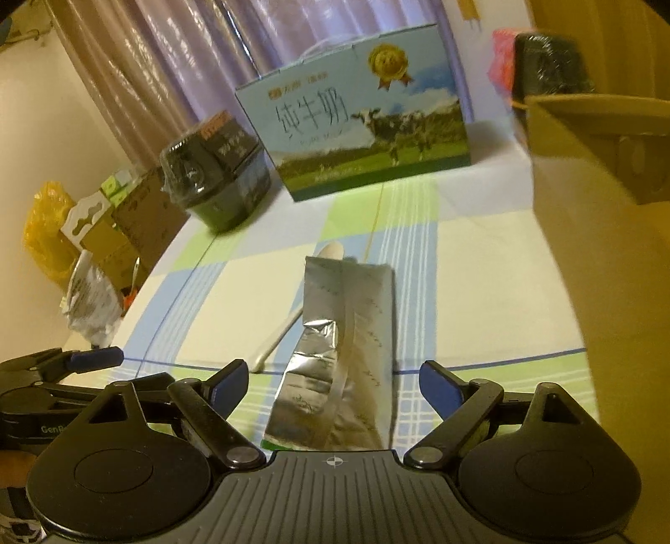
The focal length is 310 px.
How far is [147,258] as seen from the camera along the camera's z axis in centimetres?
101.7

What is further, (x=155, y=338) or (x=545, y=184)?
(x=155, y=338)

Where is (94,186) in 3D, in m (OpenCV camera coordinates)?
(-1.295, -0.574, 1.266)

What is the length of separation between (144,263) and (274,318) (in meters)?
0.936

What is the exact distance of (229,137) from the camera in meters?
0.441

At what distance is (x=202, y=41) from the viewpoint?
0.938 metres

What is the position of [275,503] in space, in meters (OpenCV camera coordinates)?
(-0.010, 0.037, 0.045)

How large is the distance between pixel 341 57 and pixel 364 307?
289mm

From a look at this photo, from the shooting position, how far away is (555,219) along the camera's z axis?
0.208 meters

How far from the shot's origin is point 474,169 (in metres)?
0.363

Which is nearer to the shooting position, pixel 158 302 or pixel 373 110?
pixel 373 110

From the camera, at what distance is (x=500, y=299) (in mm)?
233

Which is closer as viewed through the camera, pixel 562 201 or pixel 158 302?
pixel 562 201

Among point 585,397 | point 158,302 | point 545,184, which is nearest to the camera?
point 585,397

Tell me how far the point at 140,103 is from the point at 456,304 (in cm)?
174.4

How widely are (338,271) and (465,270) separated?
0.382ft

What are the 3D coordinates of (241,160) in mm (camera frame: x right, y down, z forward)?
(-145, -209, 454)

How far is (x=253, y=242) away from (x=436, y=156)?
0.918 ft

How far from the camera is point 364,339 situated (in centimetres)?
21.8

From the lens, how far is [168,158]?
1.267ft

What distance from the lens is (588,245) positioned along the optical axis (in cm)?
14.6

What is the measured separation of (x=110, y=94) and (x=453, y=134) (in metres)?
1.803

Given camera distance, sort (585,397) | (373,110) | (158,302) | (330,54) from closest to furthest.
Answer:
1. (585,397)
2. (330,54)
3. (373,110)
4. (158,302)
